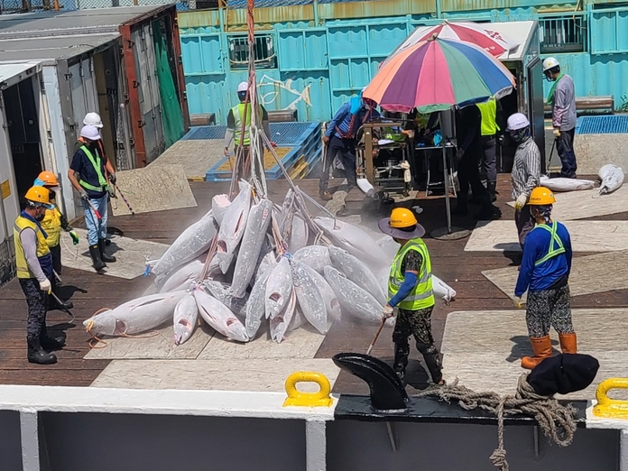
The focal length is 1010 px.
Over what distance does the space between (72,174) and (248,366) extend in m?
3.64

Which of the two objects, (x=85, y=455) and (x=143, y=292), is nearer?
(x=85, y=455)

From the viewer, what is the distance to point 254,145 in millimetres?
9831

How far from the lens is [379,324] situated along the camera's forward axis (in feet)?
30.3

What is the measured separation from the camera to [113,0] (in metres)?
27.5

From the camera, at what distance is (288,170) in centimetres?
1489

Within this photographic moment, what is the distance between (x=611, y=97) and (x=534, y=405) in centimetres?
1635

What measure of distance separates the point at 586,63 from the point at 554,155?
4232mm

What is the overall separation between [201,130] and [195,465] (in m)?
13.9

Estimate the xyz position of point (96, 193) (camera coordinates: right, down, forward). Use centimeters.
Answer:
(-235, -45, 1095)

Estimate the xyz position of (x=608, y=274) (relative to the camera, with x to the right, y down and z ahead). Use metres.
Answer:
(2.95, 0.39, 10.16)

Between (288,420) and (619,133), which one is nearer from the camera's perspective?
(288,420)

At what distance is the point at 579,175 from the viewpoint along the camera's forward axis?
1385 centimetres

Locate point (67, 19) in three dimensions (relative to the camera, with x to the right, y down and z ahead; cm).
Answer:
(-428, -375, 1747)

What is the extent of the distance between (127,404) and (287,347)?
4580 mm

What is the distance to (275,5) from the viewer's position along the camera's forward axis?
69.9ft

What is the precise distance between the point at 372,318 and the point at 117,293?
9.61ft

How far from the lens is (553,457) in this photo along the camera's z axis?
422cm

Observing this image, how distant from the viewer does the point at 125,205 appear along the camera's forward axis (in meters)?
13.4

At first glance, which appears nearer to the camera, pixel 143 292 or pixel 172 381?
pixel 172 381

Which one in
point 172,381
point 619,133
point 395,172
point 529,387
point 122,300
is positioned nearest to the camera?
point 529,387

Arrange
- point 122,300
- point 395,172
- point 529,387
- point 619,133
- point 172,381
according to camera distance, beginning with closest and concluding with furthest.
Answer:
point 529,387 → point 172,381 → point 122,300 → point 395,172 → point 619,133

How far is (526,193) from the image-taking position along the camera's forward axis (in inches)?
401
